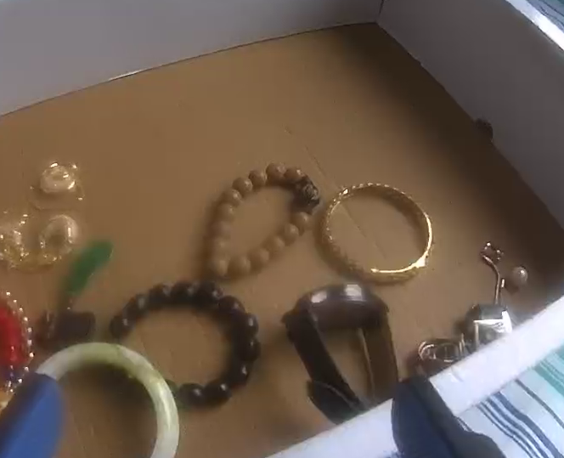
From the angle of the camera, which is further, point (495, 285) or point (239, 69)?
point (239, 69)

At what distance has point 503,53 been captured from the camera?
32.0 cm

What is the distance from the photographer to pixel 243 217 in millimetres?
301

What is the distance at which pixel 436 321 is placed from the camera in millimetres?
278

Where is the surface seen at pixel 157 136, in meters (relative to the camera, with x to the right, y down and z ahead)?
(-0.080, -0.060, 0.328)

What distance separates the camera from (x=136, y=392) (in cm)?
23.9

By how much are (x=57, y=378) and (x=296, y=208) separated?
164 mm

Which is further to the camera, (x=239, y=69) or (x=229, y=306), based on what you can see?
(x=239, y=69)

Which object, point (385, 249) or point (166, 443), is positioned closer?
point (166, 443)

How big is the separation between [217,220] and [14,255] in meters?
0.120

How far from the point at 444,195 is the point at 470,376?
0.186 meters

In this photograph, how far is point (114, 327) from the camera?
0.821 ft

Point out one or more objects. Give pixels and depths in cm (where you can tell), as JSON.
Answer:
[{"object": "shallow white box", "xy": [99, 7], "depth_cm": 30.0}, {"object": "tan wooden bead bracelet", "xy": [254, 219]}, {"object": "gold bangle", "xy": [377, 230]}, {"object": "dark brown bead bracelet", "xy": [187, 342]}, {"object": "pale green jade bangle", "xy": [110, 423]}, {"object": "small green pendant", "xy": [86, 265], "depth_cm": 27.2}]

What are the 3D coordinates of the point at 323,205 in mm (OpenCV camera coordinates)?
(25, -14, 312)

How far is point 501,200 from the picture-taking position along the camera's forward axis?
32.9 cm

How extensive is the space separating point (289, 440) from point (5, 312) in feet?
0.528

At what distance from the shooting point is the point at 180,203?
302mm

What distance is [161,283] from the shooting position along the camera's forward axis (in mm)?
272
